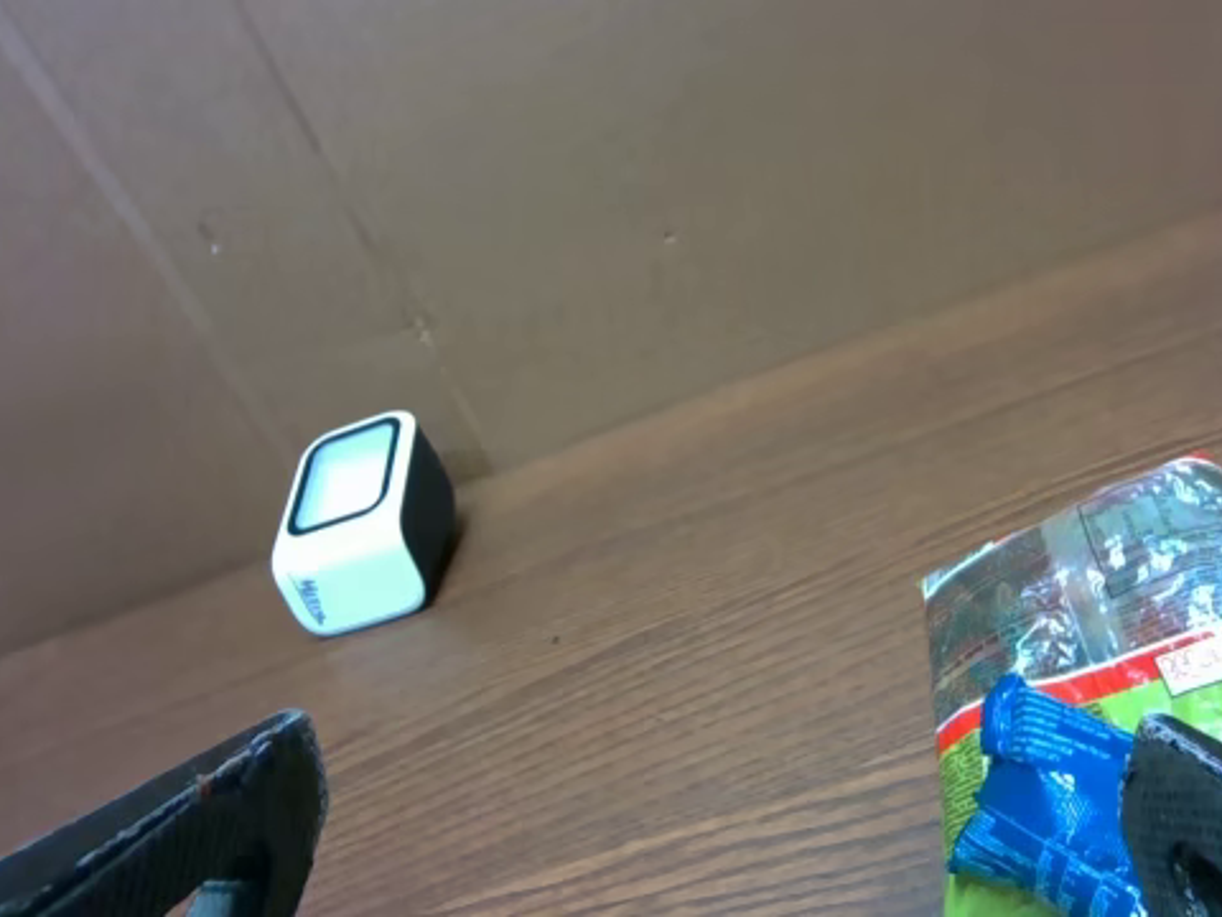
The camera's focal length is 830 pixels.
the white barcode scanner at (365, 533) measured width: 11 centimetres
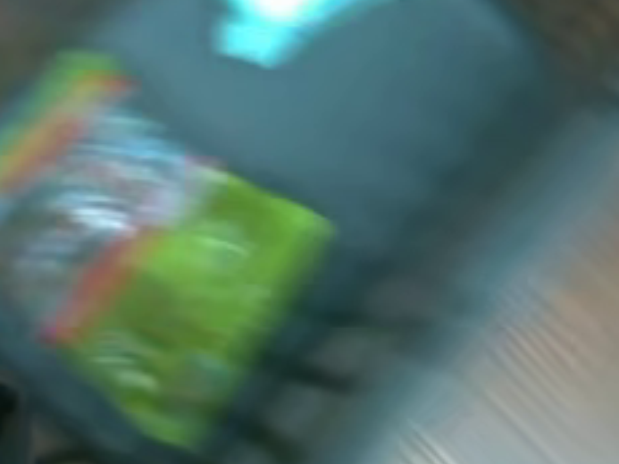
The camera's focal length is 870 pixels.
the green packet at (164, 350) measured width: 8 centimetres
